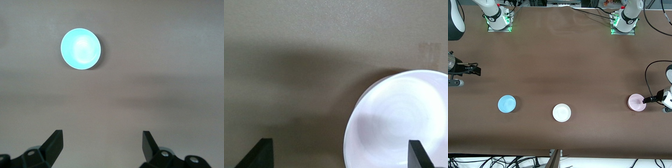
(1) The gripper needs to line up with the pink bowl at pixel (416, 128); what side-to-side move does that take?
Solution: right 7.0 cm
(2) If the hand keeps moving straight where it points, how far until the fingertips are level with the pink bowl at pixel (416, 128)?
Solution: around 5.9 cm
